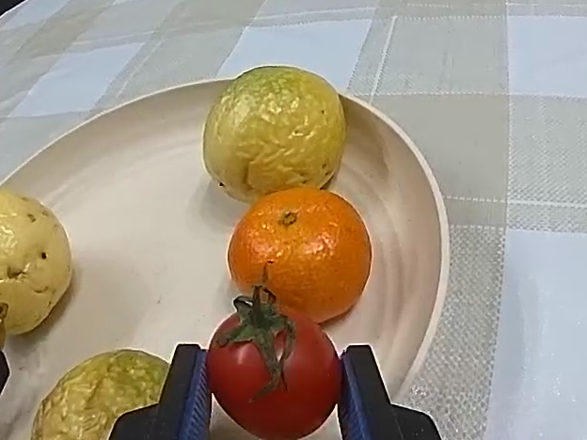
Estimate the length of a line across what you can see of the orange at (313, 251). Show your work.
True span ~ 4.2 cm
Opposite edges: (240, 219), (368, 276)
Span in the image = sqrt((368 - 240)**2 + (276 - 219)**2) = 140 px
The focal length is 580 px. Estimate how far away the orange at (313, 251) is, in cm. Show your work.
Distance = focal length * true span / span in the image = 580 * 4.2 / 140 = 17.4 cm
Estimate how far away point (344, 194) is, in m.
0.21
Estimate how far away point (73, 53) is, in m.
0.40
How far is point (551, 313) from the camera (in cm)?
16.3
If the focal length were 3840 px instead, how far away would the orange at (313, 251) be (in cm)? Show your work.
Distance = focal length * true span / span in the image = 3840 * 4.2 / 140 = 115.2 cm
